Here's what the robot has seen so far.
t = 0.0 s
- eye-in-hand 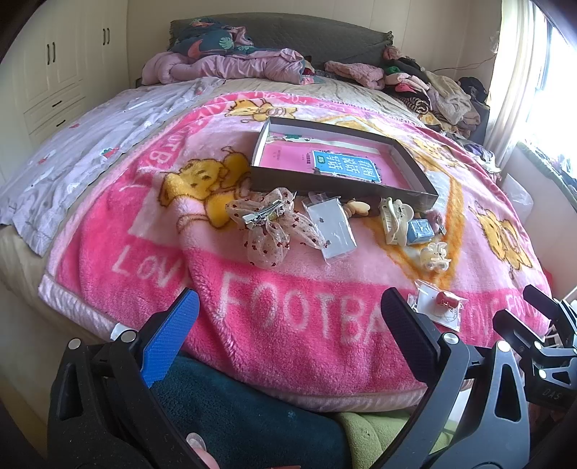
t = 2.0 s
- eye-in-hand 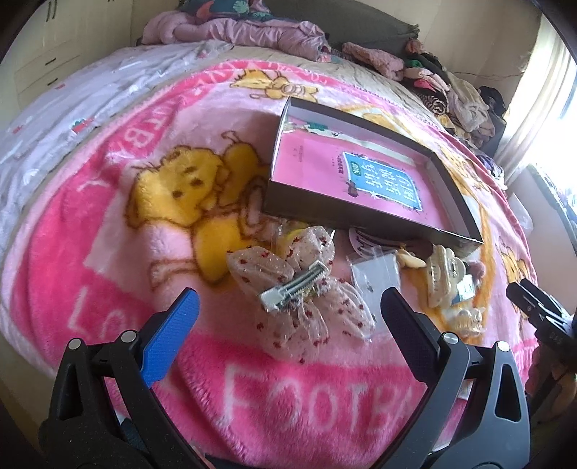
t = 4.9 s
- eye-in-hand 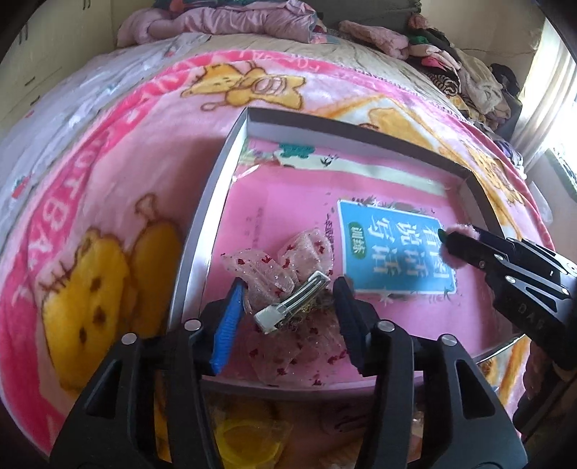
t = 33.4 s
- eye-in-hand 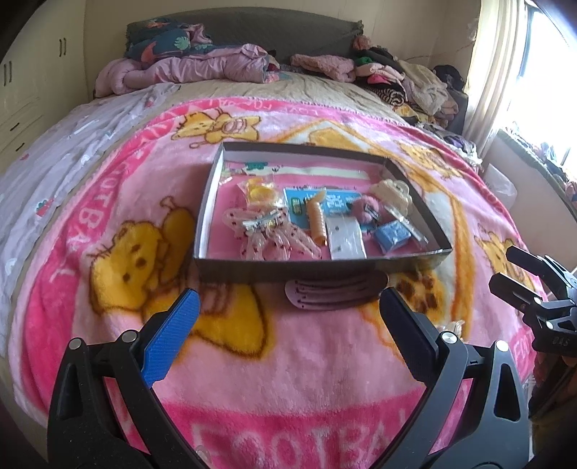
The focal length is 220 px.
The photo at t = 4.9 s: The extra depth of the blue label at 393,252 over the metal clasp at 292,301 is 2.4 inches.
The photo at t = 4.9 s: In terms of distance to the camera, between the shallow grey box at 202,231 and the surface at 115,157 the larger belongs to the surface at 115,157.
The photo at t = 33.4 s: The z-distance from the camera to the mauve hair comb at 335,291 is 8.3 inches.
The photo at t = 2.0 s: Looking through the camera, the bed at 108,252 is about 6.0 inches away.
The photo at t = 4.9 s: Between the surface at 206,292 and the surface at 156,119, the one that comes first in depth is the surface at 206,292.
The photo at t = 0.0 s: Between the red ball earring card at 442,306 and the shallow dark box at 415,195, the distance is 6.9 inches.
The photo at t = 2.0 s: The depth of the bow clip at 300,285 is 5.2 inches.
